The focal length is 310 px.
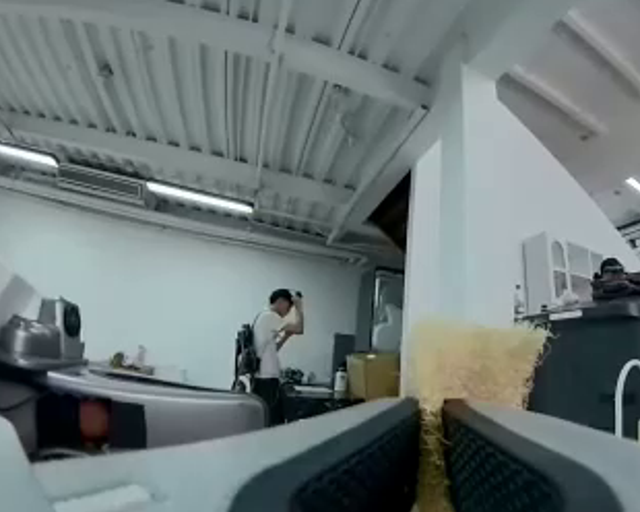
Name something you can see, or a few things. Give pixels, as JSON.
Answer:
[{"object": "yellow scrubber", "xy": [461, 354]}]

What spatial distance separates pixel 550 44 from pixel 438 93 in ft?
3.81

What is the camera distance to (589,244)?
2.09m

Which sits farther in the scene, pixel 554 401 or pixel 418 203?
pixel 418 203

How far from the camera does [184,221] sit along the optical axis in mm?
4296

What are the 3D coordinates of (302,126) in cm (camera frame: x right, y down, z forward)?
(-18.7, -107.7, 261.3)

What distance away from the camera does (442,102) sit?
1.48m

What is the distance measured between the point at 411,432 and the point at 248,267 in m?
4.32

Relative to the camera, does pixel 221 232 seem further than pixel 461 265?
Yes

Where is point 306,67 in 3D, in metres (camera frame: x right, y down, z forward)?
(-0.144, -1.146, 1.808)

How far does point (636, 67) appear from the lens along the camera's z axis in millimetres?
1398

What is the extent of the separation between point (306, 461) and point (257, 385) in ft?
9.27

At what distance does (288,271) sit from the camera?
429.8cm

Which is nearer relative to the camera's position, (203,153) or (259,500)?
(259,500)

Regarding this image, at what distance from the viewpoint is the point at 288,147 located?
2928 mm

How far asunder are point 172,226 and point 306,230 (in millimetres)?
1786

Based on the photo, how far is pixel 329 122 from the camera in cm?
246.3

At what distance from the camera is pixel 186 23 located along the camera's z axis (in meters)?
1.70
